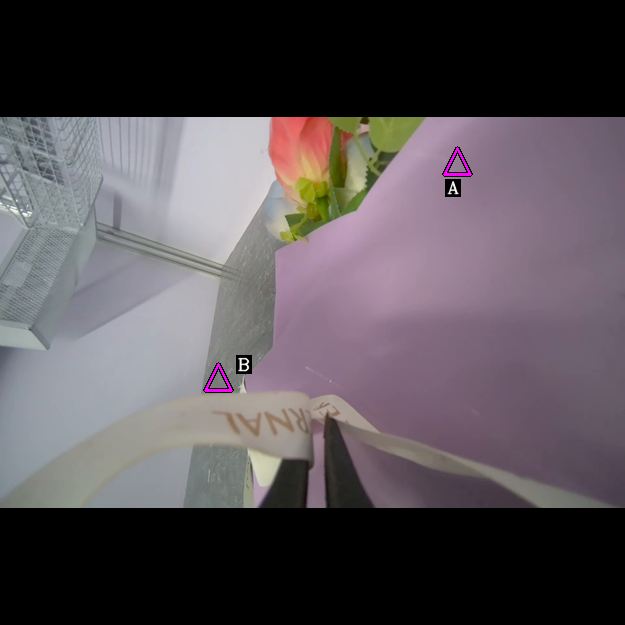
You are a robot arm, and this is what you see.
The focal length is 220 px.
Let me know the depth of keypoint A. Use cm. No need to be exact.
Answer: Around 8 cm.
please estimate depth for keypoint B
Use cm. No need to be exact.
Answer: It's roughly 45 cm from the lens.
